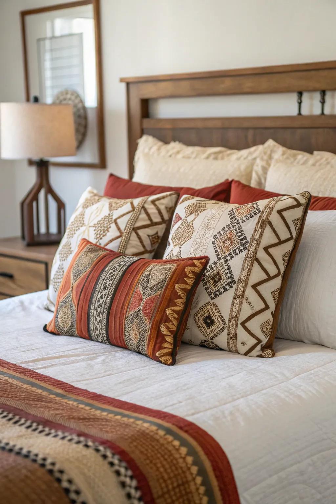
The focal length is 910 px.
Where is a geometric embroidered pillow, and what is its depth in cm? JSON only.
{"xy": [238, 267], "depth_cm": 297.1}
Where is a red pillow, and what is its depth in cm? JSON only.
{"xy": [148, 190], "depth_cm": 357.9}
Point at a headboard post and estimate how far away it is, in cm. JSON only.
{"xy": [134, 121], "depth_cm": 435.1}
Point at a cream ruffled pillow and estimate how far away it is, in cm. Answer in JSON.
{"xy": [190, 151], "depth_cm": 394.6}
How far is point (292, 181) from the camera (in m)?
3.404
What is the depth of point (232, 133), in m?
3.963
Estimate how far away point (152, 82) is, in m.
4.243
